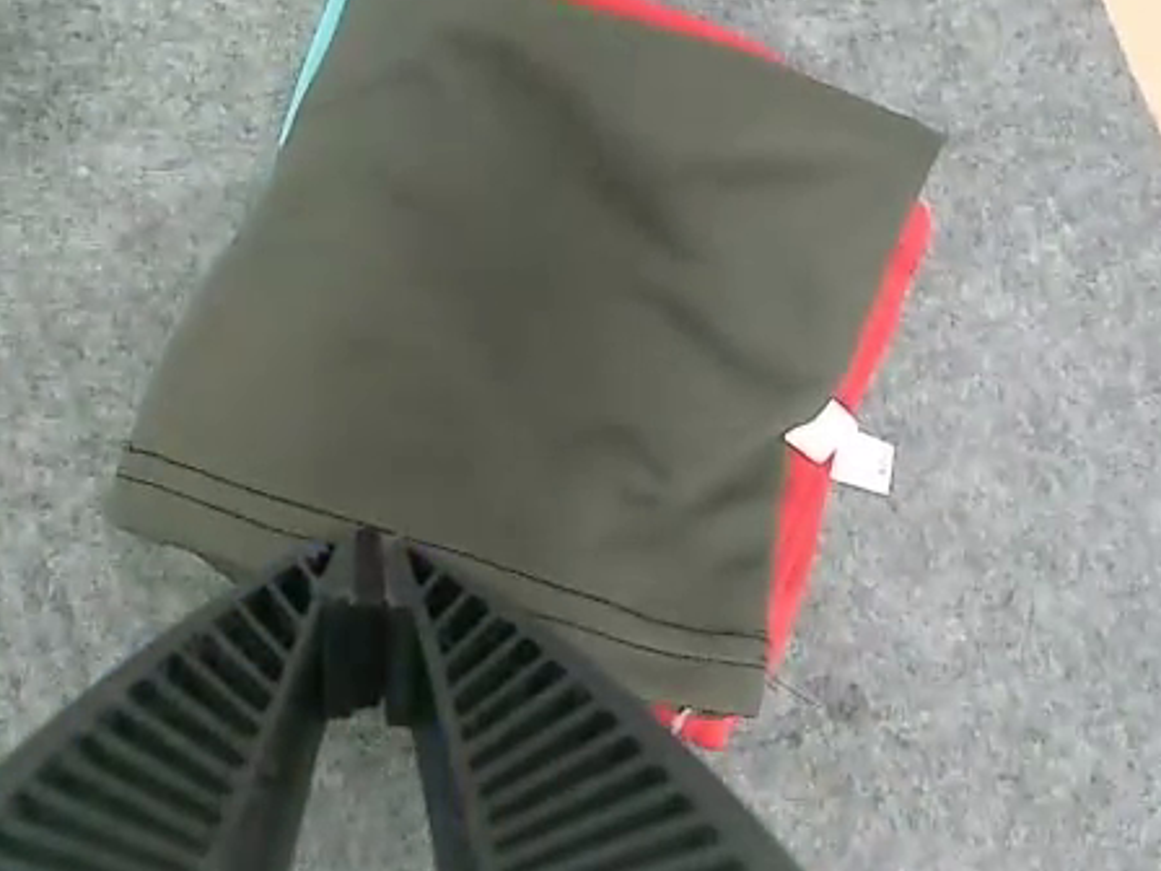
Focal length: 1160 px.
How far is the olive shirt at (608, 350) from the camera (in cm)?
28.4
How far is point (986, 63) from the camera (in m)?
0.404
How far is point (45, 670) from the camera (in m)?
0.297
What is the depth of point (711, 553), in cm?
27.6
